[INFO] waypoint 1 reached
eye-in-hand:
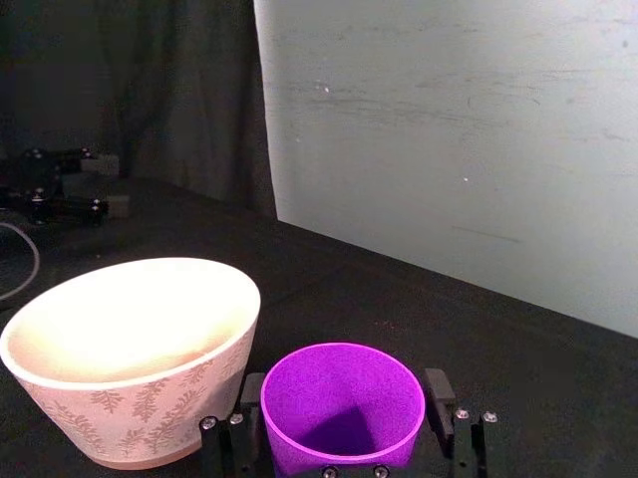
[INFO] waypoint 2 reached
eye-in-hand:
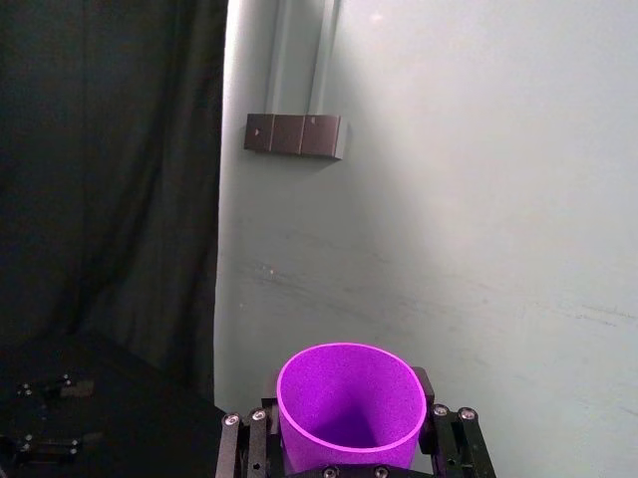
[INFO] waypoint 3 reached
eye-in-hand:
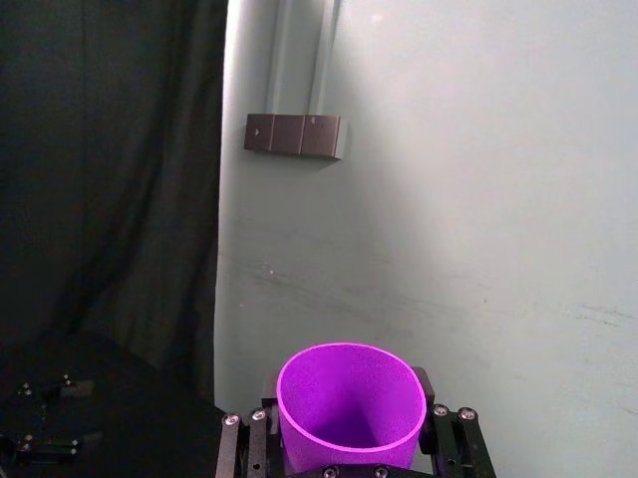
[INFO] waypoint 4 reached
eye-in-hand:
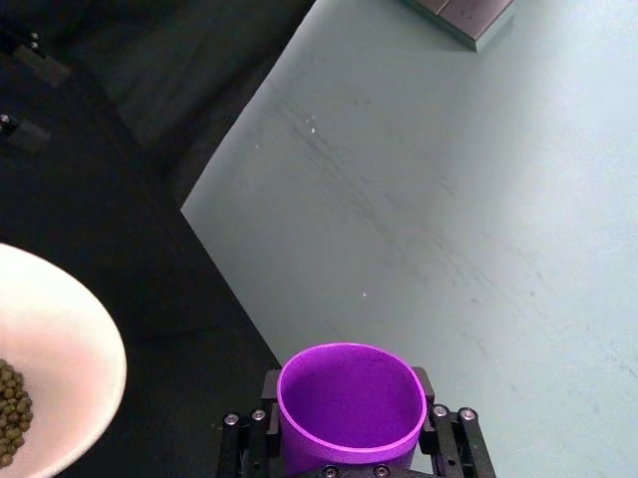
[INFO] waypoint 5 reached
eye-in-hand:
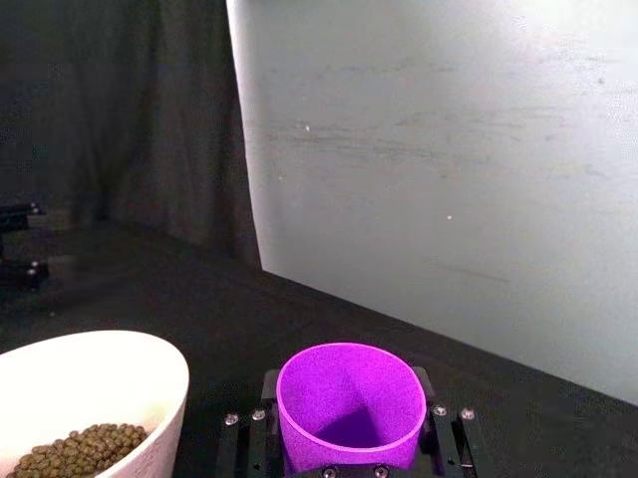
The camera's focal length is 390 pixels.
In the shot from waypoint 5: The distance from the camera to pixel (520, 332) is 64.1 cm.
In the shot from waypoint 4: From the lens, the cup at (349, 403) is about 16.2 cm away.
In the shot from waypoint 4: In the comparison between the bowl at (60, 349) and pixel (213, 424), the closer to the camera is the bowl at (60, 349).
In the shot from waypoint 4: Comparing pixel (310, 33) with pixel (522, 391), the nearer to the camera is pixel (522, 391).
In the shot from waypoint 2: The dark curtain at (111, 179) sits 85.2 cm from the camera.
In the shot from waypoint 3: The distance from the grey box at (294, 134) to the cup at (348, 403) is 79.4 cm.
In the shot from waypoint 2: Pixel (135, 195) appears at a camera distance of 90.2 cm.
